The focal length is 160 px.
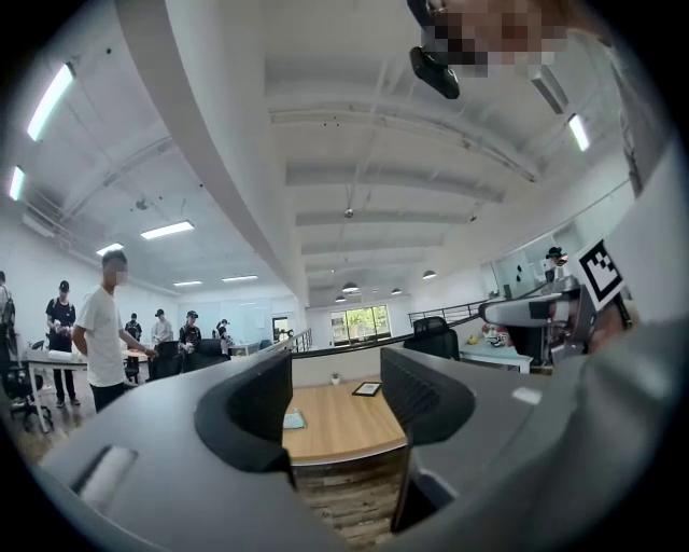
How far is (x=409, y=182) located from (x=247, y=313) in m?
6.401

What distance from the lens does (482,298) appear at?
16.199ft

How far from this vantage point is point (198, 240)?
3730 millimetres

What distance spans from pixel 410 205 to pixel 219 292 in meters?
7.116

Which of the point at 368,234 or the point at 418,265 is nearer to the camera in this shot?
the point at 368,234

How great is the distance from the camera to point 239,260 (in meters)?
5.395

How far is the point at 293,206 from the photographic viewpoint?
136.16 inches

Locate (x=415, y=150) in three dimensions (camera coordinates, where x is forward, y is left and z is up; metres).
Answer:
(2.328, -1.312, 2.172)

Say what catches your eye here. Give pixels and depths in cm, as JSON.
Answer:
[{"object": "pouch", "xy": [293, 421], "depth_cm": 63.1}]

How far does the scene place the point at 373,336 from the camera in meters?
6.477

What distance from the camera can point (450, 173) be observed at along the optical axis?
2856 millimetres

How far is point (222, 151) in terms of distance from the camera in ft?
2.235

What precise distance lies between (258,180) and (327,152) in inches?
59.21

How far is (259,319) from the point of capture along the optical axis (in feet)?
18.050

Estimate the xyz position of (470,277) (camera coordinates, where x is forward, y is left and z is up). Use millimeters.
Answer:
(5365, -5085, -178)

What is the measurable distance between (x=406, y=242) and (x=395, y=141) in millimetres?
4090

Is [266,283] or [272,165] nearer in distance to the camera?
[272,165]

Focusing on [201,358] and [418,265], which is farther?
[418,265]
